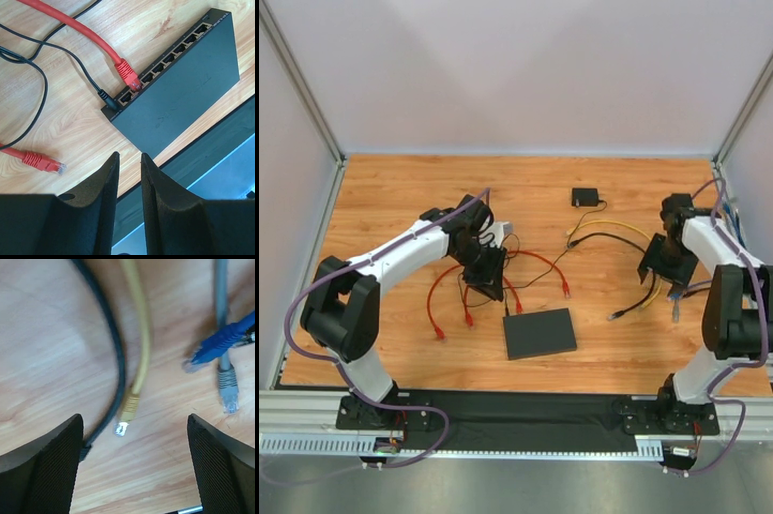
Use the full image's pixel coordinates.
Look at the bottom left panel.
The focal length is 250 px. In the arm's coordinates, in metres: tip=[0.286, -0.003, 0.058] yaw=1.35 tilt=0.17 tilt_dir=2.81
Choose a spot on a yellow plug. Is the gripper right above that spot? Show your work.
Yellow plug: at (129, 405)
Where the gripper would land: (134, 381)
Gap right in the picture ≈ -0.004 m
Gap up in the picture ≈ -0.022 m
Picture right, in the arm's axes = (cos(yaw), sin(yaw)) = (cos(1.35), sin(1.35)) = (0.219, 0.976)
Picture up, in the arm's axes = (-sin(yaw), cos(yaw)) = (-0.976, 0.219)
Move = gap right × picture right + gap up × picture up = -0.004 × (0.219, 0.976) + (-0.022) × (-0.976, 0.219) = (0.021, -0.009) m
Target = tip + move = (0.286, -0.003) + (0.021, -0.009) = (0.307, -0.012) m
Length of the move = √(0.021² + (-0.009)²) = 0.023 m
Lined up (within 0.02 m)? 0.023 ≥ 0.02, so no
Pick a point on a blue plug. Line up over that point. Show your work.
Blue plug: at (217, 345)
Where the gripper would land: (134, 381)
Gap right in the picture ≈ 0.048 m
Gap up in the picture ≈ 0.037 m
Picture right, in the arm's axes = (cos(yaw), sin(yaw)) = (cos(1.35), sin(1.35)) = (0.219, 0.976)
Picture up, in the arm's axes = (-sin(yaw), cos(yaw)) = (-0.976, 0.219)
Move = gap right × picture right + gap up × picture up = 0.048 × (0.219, 0.976) + 0.037 × (-0.976, 0.219) = (-0.026, 0.055) m
Target = tip + move = (0.286, -0.003) + (-0.026, 0.055) = (0.260, 0.052) m
Length of the move = √((-0.026)² + 0.055²) = 0.061 m
Lined up already (within 0.02 m)? 0.061 ≥ 0.02, so no
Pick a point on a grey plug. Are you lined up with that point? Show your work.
Grey plug: at (228, 384)
Where the gripper would land: (134, 381)
Gap right in the picture ≈ 0.066 m
Gap up in the picture ≈ -0.002 m
Picture right, in the arm's axes = (cos(yaw), sin(yaw)) = (cos(1.35), sin(1.35)) = (0.219, 0.976)
Picture up, in the arm's axes = (-sin(yaw), cos(yaw)) = (-0.976, 0.219)
Move = gap right × picture right + gap up × picture up = 0.066 × (0.219, 0.976) + (-0.002) × (-0.976, 0.219) = (0.016, 0.064) m
Target = tip + move = (0.286, -0.003) + (0.016, 0.064) = (0.302, 0.061) m
Length of the move = √(0.016² + 0.064²) = 0.066 m
Lined up (within 0.02 m)? 0.066 ≥ 0.02, so no
